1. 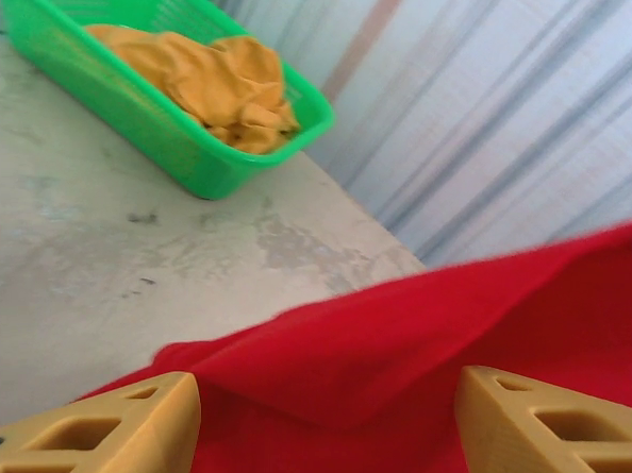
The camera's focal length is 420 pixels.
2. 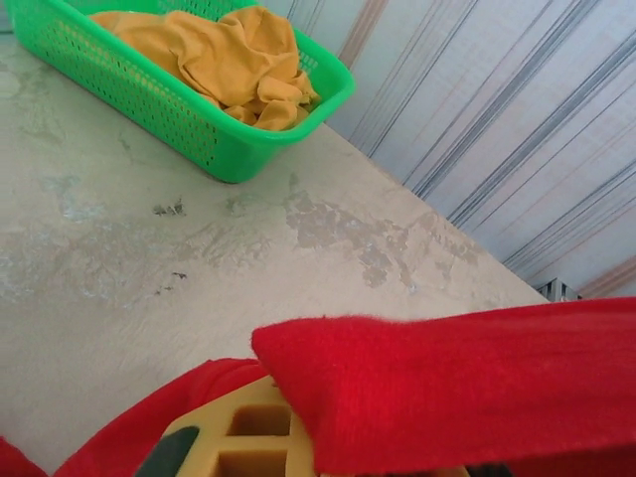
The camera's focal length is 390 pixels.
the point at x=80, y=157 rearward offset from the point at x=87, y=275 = 67 millimetres
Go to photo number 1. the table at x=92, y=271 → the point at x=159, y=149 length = 154 millimetres
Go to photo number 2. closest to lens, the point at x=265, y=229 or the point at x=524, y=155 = the point at x=265, y=229
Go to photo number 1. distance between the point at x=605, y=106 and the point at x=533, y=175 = 119 millimetres
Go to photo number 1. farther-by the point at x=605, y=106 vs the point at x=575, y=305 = 420 millimetres
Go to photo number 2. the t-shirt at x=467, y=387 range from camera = 54 millimetres
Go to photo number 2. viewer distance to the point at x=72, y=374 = 249 millimetres
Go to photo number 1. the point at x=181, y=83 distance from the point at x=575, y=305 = 489 millimetres
